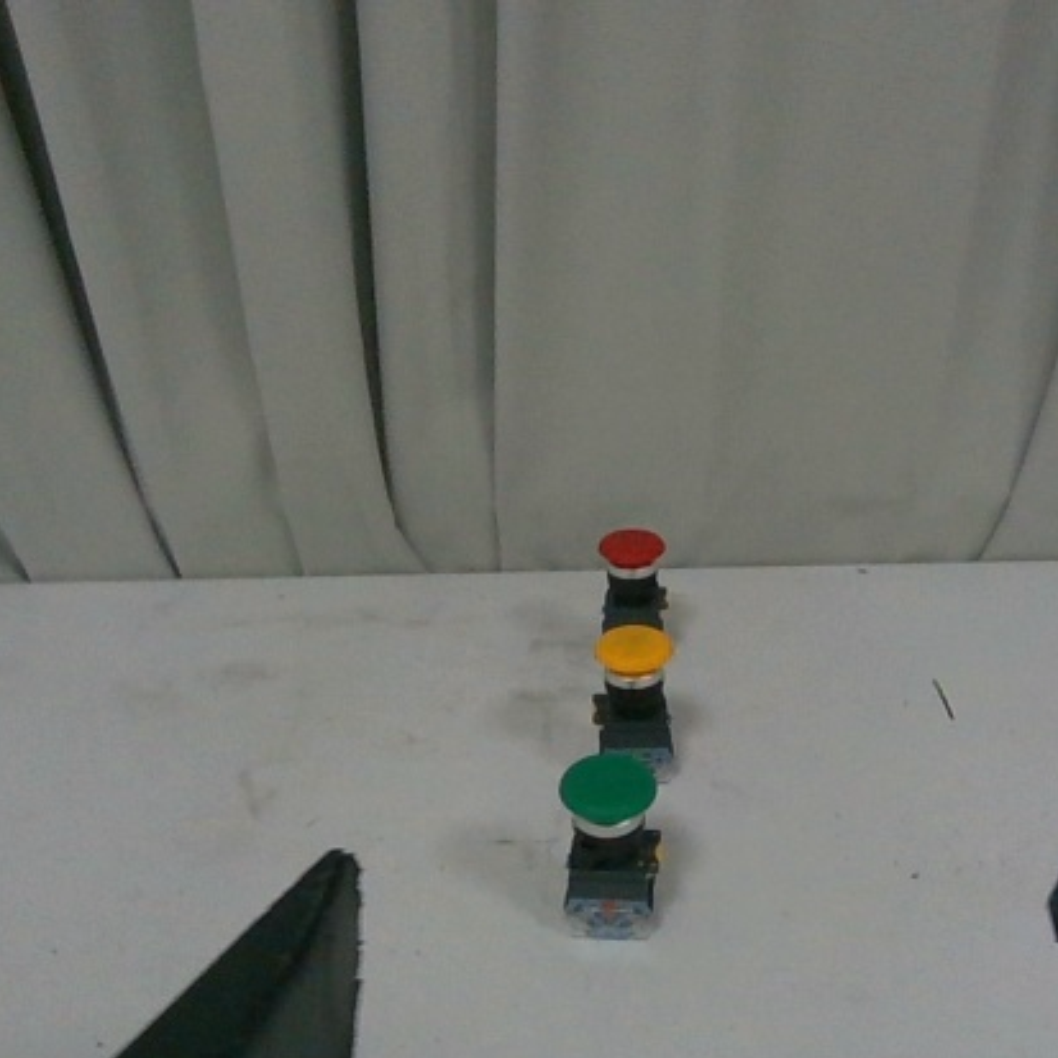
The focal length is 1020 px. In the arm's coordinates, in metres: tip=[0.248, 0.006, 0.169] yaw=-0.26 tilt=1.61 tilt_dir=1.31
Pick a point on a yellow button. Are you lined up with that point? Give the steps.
Yellow button: pixel (634, 687)
Going straight down, the gripper lands: below the image
Offset right in the image ~ 0.006 m
Offset up in the image ~ 0.336 m
Image right, in the arm's axes = (cos(yaw), sin(yaw)) = (cos(-0.26), sin(-0.26)) = (0.966, -0.257)
Image up, in the arm's axes = (-sin(yaw), cos(yaw)) = (0.257, 0.966)
Move = offset right * image right + offset up * image up = 0.006 * (0.966, -0.257) + 0.336 * (0.257, 0.966) = (0.092, 0.323) m
Target = tip + move = (0.248, 0.006) + (0.092, 0.323) = (0.340, 0.329) m
Length of the move = sqrt(0.092**2 + 0.323**2) = 0.336 m
Lined up (within 0.02 m)? 0.336 >= 0.02, so no
